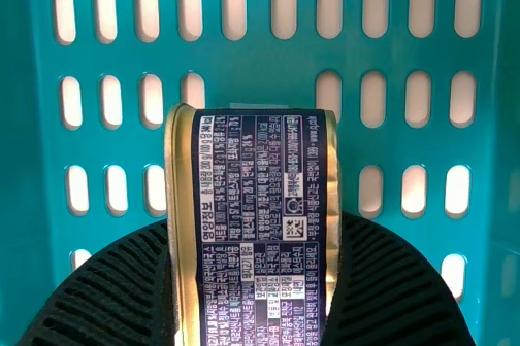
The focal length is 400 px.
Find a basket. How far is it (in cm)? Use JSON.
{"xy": [454, 77], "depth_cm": 16.4}
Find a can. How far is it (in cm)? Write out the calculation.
Pixel: (253, 173)
Endpoints: (170, 253), (338, 243)
Size in the image = sqrt((338 - 170)**2 + (253 - 243)**2) = 168 px
Real size ~ 4.9 cm
Distance = focal length * real size / size in the image = 400 * 4.9 / 168 = 11.7 cm
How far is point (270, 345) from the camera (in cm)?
12.4
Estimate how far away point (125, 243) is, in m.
0.12
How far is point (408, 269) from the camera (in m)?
0.10
